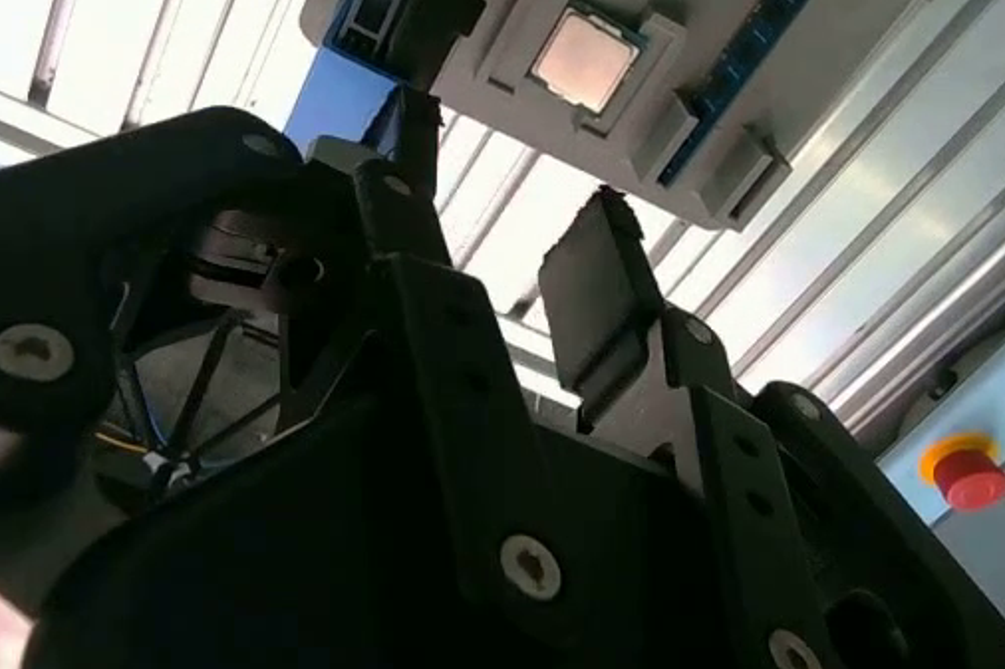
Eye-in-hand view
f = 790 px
What is the depth value of the red stop button? Tell me briefly.
Estimated at 37 cm.

Let's figure out how wide the red stop button is. Tell me briefly.
3 cm

